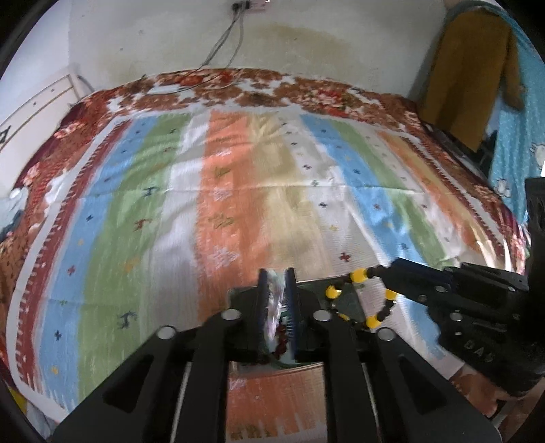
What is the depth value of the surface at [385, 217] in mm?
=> 410 mm or so.
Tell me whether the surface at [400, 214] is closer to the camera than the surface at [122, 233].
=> no
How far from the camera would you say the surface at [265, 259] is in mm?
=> It's 301 mm away.
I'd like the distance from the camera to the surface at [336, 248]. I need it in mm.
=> Roughly 336 mm.
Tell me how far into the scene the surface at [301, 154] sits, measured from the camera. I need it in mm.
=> The depth is 495 mm.
